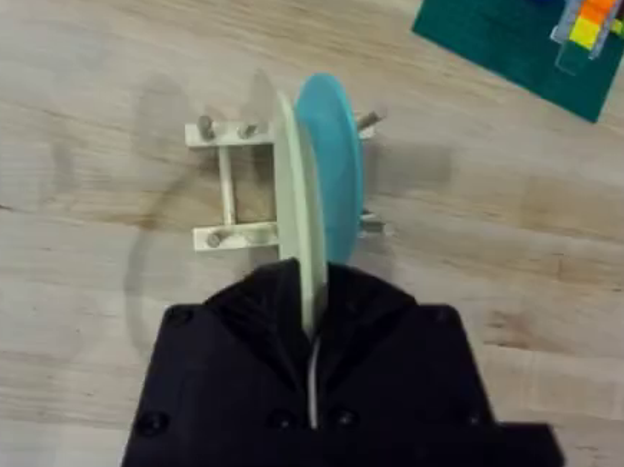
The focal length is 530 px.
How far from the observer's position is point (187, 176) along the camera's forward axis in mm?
354

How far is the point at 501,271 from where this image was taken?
398 millimetres

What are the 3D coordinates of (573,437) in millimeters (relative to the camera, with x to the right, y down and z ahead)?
(206, 161, 415)

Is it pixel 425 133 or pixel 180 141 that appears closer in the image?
pixel 180 141

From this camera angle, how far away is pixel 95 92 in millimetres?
341

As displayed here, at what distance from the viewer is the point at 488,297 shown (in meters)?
0.40

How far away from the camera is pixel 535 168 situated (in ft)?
1.31

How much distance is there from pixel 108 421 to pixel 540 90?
0.39 m

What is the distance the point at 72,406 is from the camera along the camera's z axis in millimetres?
345

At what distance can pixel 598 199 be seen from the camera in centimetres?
41.1

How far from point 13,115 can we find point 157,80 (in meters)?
0.09

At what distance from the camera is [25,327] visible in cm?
33.8

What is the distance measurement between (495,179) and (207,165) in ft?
0.70

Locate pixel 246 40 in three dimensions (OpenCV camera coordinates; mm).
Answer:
(-45, -132, 357)

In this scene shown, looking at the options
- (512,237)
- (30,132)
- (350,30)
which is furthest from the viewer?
(512,237)

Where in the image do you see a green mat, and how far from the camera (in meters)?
(527,40), 0.392 meters

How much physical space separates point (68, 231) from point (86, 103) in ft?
0.28

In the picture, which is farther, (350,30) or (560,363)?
(560,363)
